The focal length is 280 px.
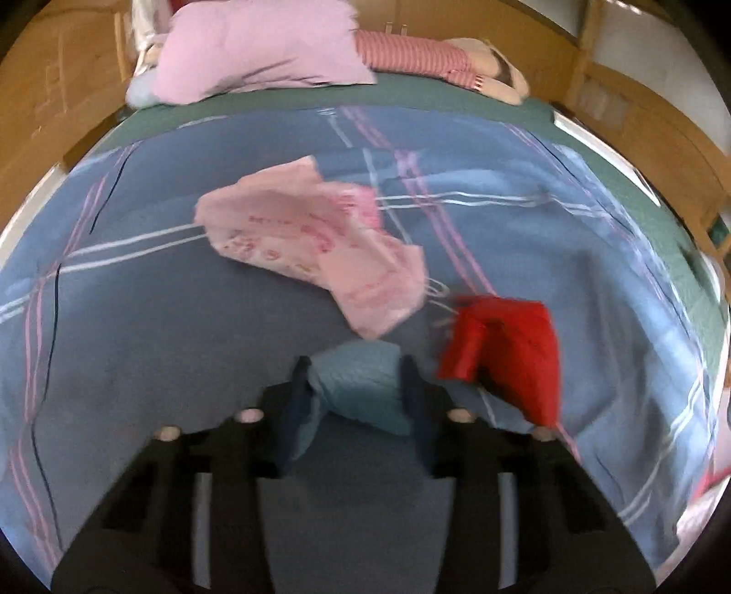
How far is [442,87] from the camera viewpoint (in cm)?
58.2

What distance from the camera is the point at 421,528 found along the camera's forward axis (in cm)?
9.2

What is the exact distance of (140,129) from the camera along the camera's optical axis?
0.341 m

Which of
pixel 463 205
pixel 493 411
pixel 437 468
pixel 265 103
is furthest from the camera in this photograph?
pixel 265 103

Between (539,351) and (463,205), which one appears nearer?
(539,351)

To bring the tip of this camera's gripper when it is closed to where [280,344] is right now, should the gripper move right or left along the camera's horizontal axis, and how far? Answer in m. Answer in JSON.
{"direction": "left", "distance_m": 0.038}

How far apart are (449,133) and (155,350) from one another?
1.376 ft

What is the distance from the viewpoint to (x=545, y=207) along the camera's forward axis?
0.249m

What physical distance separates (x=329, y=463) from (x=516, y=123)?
0.716 metres

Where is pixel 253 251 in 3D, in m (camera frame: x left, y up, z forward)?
(0.057, 0.024, 0.152)

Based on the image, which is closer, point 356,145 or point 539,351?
point 539,351

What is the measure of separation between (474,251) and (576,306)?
0.333 ft

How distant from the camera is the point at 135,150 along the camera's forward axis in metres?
0.276

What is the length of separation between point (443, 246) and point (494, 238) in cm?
5.3

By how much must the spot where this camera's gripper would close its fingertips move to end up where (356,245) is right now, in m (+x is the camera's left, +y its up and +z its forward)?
(-0.001, 0.060, 0.012)

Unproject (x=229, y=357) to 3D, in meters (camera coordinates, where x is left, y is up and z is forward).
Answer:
(0.065, -0.033, 0.133)

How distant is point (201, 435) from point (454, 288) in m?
0.161

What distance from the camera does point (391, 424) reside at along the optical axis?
11.1cm

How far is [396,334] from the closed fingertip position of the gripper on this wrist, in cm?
3.4

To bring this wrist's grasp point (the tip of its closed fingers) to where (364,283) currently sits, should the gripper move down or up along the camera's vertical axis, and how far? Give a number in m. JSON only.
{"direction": "up", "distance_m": 0.040}

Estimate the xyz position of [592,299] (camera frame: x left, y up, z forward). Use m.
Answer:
(-0.210, -0.005, 0.181)

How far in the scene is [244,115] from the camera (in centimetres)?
33.4

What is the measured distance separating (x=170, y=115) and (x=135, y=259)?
1.387 ft

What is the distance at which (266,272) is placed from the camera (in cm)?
16.7

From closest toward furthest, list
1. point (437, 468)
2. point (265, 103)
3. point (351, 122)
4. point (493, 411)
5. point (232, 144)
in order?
point (437, 468) → point (493, 411) → point (232, 144) → point (351, 122) → point (265, 103)

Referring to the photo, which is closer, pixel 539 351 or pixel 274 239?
pixel 539 351

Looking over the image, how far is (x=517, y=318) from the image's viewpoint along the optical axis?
0.378 feet
